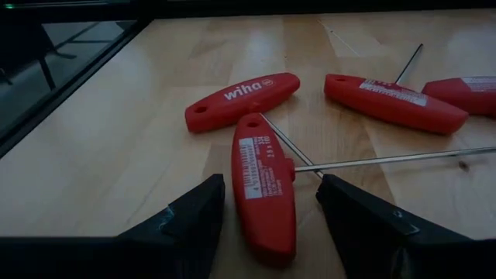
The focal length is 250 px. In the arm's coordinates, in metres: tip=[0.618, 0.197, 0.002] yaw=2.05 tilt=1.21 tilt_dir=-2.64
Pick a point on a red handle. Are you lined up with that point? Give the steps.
Red handle: pixel (262, 170)
Spot straight below the gripper: (274, 183)
Error right in the picture ≈ -0.006 m
Error up in the picture ≈ 0.000 m
Picture right, in the arm's axes = (cos(yaw), sin(yaw)) = (cos(2.05), sin(2.05)) = (-0.461, 0.887)
Picture up, in the arm's axes = (-sin(yaw), cos(yaw)) = (-0.887, -0.461)
Move = error right × picture right + error up × picture up = -0.006 × (-0.461, 0.887) + 0.000 × (-0.887, -0.461) = (0.003, -0.005) m
Target = tip + move = (0.618, 0.197) + (0.003, -0.005) = (0.621, 0.192) m
Length of the move = √(0.003² + (-0.005)²) = 0.006 m
Lined up (within 0.02 m)? 0.006 < 0.02, so yes
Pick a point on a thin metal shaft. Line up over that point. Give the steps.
Thin metal shaft: pixel (463, 152)
Spot straight below the gripper: (274, 183)
Error right in the picture ≈ 0.094 m
Error up in the picture ≈ 0.019 m
Picture right, in the arm's axes = (cos(yaw), sin(yaw)) = (cos(2.05), sin(2.05)) = (-0.461, 0.887)
Picture up, in the arm's axes = (-sin(yaw), cos(yaw)) = (-0.887, -0.461)
Move = error right × picture right + error up × picture up = 0.094 × (-0.461, 0.887) + 0.019 × (-0.887, -0.461) = (-0.060, 0.075) m
Target = tip + move = (0.618, 0.197) + (-0.060, 0.075) = (0.558, 0.272) m
Length of the move = √((-0.060)² + 0.075²) = 0.096 m
Lined up to begin with (within 0.02 m)? 0.096 ≥ 0.02, so no
